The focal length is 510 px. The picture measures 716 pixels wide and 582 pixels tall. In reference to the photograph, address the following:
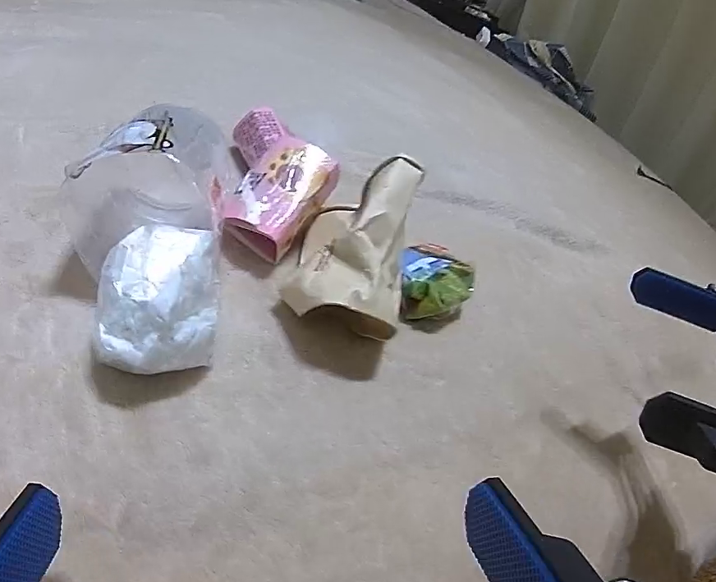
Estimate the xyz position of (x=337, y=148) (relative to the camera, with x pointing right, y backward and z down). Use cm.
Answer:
(-1.4, -38.4, -11.1)

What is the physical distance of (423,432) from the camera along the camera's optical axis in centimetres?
22.0

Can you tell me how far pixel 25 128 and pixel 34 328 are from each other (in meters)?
0.166

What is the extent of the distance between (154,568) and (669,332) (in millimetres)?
453

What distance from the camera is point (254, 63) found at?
49.0cm

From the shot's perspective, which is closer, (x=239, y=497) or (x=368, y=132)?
(x=239, y=497)

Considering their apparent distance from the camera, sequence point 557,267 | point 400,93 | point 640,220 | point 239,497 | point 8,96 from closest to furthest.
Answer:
point 239,497
point 8,96
point 557,267
point 400,93
point 640,220

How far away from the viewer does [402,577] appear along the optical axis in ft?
0.541

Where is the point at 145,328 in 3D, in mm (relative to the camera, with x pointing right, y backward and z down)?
(-70, -158, 12)

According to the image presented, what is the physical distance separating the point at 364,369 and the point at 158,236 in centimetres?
11.1

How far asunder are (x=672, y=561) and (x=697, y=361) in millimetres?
231

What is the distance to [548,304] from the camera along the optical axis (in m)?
0.345

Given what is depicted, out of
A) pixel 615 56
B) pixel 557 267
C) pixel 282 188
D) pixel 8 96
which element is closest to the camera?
pixel 282 188

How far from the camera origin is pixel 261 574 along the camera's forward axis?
0.476 feet

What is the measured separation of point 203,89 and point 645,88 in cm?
165.2

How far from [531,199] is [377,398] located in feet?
1.055

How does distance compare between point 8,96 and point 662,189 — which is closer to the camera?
point 8,96

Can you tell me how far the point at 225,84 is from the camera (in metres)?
0.413

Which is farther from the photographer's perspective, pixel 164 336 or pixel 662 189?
pixel 662 189

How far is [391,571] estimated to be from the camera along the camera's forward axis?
0.165m

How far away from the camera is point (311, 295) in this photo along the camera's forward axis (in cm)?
21.2

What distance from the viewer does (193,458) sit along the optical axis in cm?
16.5

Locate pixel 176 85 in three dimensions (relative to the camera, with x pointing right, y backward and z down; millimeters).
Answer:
(-143, -381, -176)
